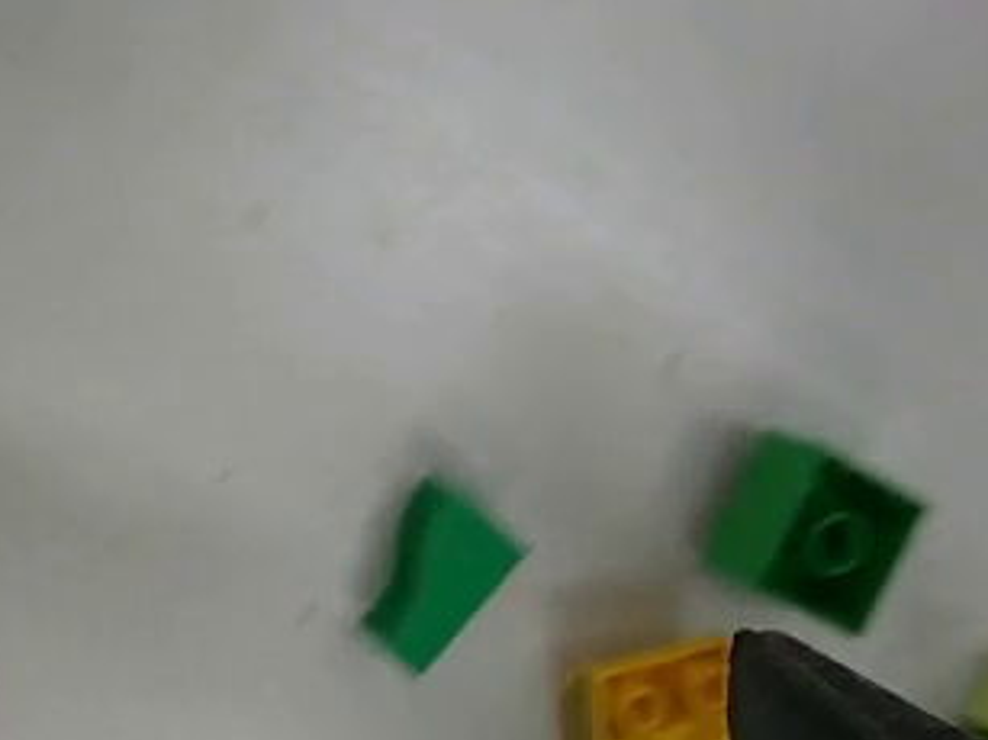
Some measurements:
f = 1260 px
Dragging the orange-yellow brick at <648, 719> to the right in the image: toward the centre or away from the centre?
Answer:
away from the centre
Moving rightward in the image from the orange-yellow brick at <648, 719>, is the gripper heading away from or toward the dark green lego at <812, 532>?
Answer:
toward
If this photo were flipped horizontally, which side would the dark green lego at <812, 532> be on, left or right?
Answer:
left
